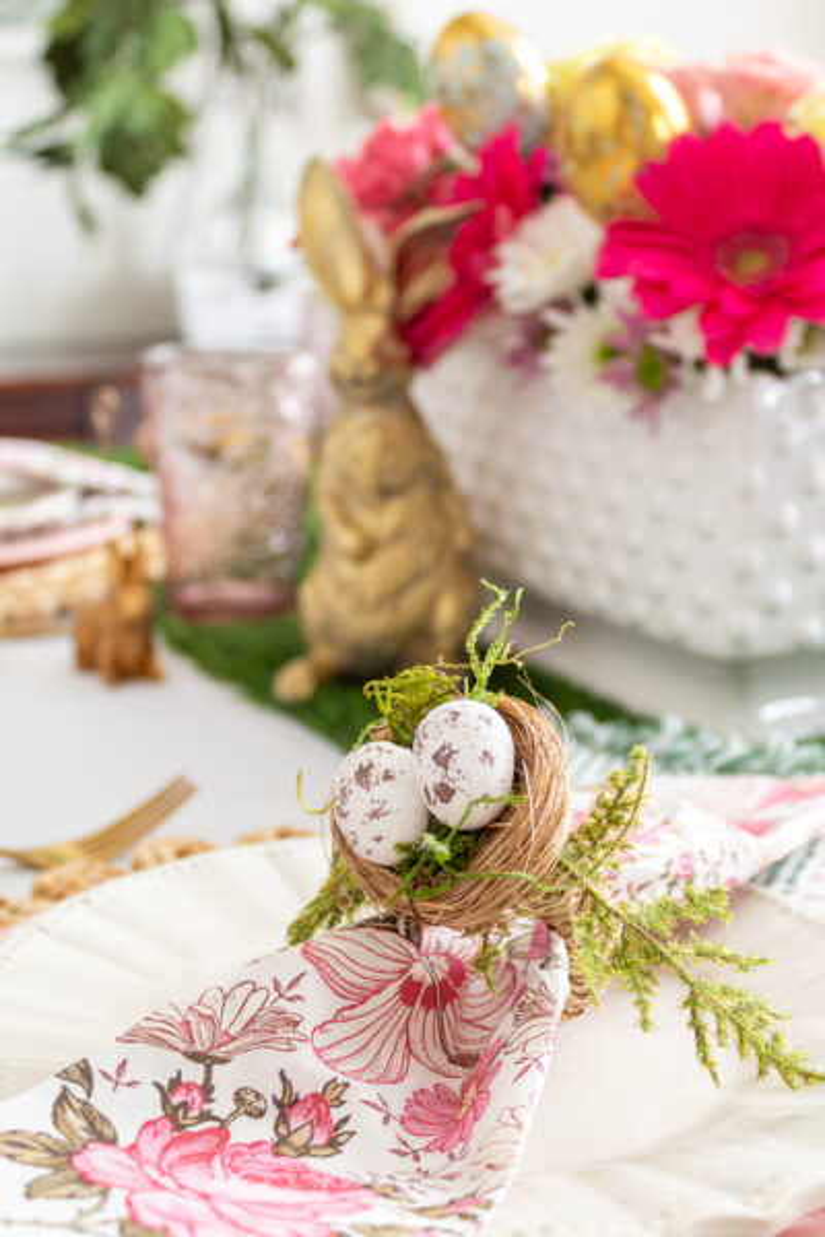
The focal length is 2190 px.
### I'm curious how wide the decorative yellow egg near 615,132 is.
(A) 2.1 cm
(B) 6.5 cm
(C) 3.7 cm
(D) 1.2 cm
C

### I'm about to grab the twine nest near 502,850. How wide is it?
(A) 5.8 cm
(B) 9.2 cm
A

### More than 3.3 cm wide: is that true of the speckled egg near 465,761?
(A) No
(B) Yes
A

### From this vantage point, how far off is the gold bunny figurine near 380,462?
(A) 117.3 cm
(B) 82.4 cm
B

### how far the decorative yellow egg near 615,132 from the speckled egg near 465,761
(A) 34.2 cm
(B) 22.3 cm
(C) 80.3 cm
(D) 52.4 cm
A

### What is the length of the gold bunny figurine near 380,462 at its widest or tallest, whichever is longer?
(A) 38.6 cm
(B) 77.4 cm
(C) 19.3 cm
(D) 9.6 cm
C

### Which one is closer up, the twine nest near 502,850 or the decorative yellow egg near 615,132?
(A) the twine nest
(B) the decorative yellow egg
A

